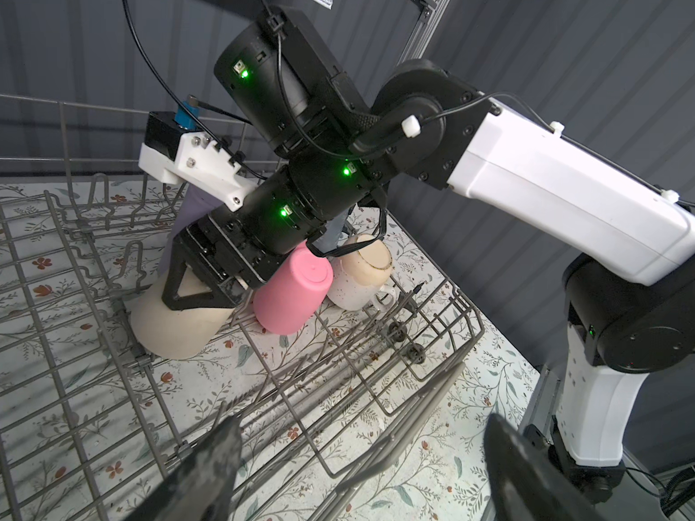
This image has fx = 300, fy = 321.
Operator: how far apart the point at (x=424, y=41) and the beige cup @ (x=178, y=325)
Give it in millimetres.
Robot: 807 mm
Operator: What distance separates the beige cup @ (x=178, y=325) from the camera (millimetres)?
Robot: 297 mm
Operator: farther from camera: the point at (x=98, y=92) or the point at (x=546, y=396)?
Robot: the point at (x=546, y=396)
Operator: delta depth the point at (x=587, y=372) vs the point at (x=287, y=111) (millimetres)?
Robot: 105 mm
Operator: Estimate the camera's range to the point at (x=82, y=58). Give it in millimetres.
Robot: 423 mm
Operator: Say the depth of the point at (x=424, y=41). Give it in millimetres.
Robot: 745 mm
